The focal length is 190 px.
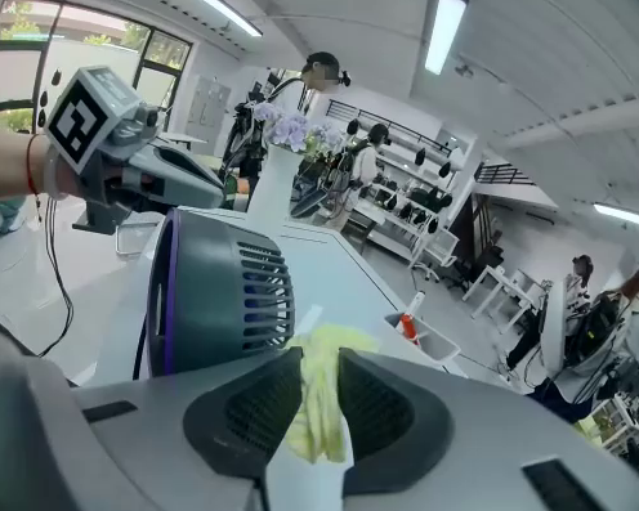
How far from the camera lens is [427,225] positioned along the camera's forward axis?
2985 millimetres

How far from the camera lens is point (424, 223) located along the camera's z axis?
3.043 m

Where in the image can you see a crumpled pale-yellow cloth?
(321, 411)

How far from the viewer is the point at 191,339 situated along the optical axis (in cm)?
7.8

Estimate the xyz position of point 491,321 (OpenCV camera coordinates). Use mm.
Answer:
(3069, 1183, 2697)

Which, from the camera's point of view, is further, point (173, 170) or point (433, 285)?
point (433, 285)

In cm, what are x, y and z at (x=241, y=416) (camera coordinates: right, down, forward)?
(-3.1, 6.5, 6.2)

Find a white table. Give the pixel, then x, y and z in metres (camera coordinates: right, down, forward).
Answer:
(336,259), at (0.054, 0.012, 0.594)

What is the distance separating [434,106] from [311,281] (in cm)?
393.7

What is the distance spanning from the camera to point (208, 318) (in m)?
0.085

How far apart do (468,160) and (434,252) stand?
69.91 inches

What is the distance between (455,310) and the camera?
2555 millimetres

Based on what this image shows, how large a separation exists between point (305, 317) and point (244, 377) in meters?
0.289

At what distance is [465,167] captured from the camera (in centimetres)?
274.0

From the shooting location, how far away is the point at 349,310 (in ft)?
1.337

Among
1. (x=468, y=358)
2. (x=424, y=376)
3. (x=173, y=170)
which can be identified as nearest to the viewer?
(x=424, y=376)

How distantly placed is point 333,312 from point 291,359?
0.303 m

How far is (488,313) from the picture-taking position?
290.6 cm

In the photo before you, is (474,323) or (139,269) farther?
(474,323)
